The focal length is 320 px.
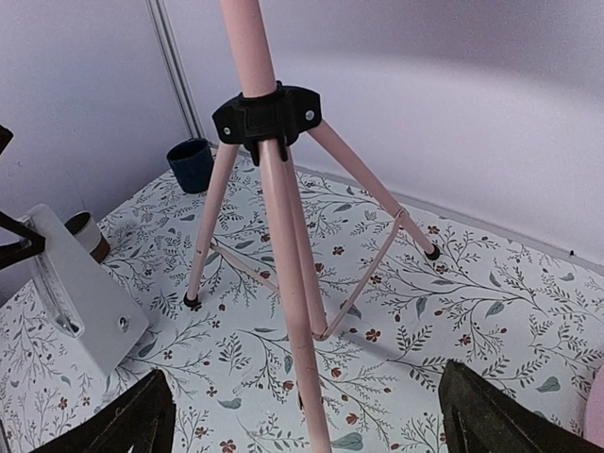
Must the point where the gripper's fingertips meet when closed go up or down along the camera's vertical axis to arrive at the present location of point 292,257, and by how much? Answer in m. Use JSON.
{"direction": "up", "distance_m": 0.036}

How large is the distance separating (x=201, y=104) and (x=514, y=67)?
698mm

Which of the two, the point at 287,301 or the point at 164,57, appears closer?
the point at 287,301

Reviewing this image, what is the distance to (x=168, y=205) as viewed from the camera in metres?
0.62

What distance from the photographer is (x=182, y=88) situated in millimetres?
739

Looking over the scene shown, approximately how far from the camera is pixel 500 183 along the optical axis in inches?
16.06

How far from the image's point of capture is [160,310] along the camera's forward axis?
0.42 metres

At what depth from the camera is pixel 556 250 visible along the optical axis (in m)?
0.38

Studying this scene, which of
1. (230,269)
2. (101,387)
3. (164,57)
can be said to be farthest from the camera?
(164,57)

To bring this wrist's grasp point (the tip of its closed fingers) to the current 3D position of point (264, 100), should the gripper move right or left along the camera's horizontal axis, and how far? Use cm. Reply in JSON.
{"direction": "left", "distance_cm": 2.0}

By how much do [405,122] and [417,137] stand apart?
3.0 centimetres

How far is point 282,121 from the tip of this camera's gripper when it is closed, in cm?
11.8

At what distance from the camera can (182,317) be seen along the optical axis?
404mm

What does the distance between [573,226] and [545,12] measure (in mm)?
296

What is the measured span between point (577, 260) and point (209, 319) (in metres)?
0.54

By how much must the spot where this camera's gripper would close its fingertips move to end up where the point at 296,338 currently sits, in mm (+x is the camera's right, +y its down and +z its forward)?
(-5, 9, 73)

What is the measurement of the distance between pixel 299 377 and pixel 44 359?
0.47 meters

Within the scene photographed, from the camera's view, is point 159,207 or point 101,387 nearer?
point 101,387

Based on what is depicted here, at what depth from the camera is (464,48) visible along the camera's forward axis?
1.079 ft

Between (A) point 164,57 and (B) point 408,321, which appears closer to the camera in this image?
(B) point 408,321

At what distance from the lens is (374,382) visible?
30.3cm

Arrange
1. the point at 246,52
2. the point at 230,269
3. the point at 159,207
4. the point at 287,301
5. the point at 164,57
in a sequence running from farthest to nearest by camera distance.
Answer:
the point at 164,57 → the point at 159,207 → the point at 230,269 → the point at 287,301 → the point at 246,52

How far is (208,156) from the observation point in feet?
1.98

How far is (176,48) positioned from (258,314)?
2.191ft

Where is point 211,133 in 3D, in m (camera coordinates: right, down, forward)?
(-0.243, -0.242, 0.811)

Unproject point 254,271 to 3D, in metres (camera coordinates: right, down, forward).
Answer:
(-0.068, 0.065, 0.441)

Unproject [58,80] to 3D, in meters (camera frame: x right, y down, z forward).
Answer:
(-0.521, -0.305, 0.498)
